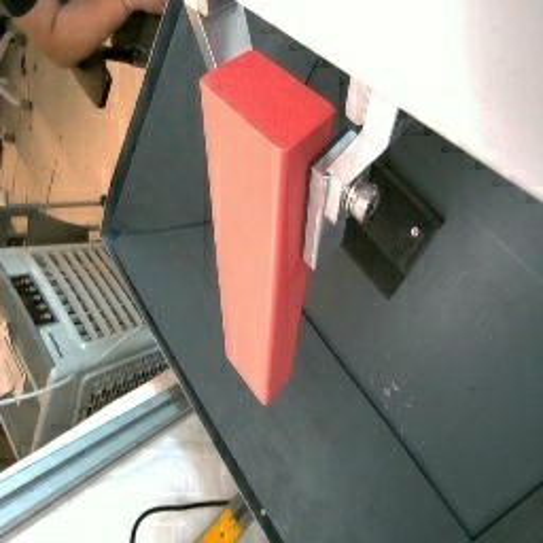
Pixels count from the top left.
* **deeper object, the spot at (145, 208) vs the spot at (457, 382):** the spot at (145, 208)
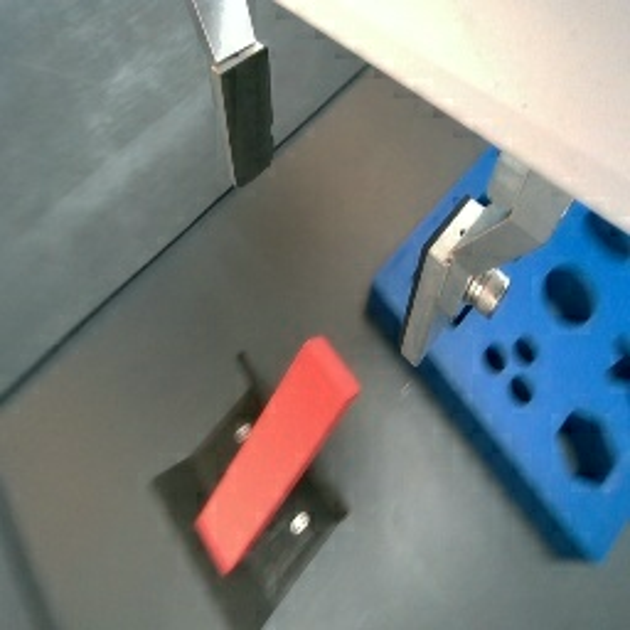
* **deeper object, the spot at (239, 535) vs the spot at (252, 316):** the spot at (252, 316)
